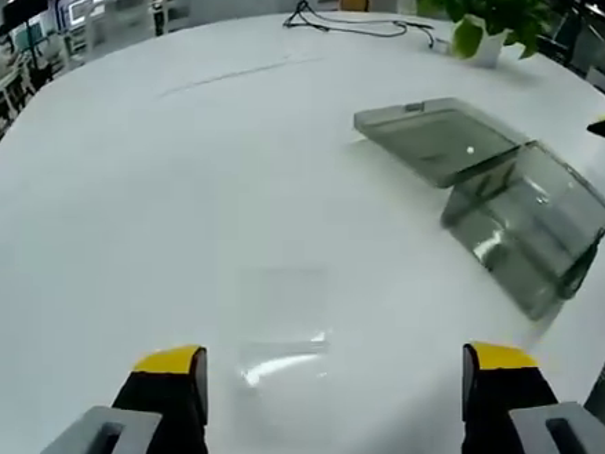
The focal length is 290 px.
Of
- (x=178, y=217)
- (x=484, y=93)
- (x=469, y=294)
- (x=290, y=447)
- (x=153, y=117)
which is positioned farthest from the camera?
(x=484, y=93)

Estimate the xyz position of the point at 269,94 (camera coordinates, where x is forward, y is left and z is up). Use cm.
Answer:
(35.0, 4.6, 17.1)

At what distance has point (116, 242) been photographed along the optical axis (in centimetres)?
19.7

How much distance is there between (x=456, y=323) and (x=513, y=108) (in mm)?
441

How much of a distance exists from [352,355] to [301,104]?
28.7 cm

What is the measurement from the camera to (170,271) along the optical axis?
0.597 ft

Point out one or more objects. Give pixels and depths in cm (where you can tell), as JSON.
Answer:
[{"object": "clear dividers", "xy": [281, 333]}, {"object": "white tabletop", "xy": [93, 196], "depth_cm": 23.1}, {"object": "grey-tinted open plastic box", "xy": [525, 224], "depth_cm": 20.4}]

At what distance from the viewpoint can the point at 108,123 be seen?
329mm

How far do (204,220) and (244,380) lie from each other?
120 millimetres

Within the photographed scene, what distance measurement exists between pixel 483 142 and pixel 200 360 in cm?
29.4

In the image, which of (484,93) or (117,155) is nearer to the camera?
(117,155)

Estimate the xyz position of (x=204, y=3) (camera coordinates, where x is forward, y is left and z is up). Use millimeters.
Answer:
(785, 383, 803)

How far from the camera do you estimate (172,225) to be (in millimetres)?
208

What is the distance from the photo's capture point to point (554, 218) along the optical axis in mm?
207

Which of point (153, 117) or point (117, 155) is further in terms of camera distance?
point (153, 117)

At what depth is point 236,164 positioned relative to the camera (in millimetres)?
253

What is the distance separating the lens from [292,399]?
0.132m

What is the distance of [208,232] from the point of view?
0.203 meters
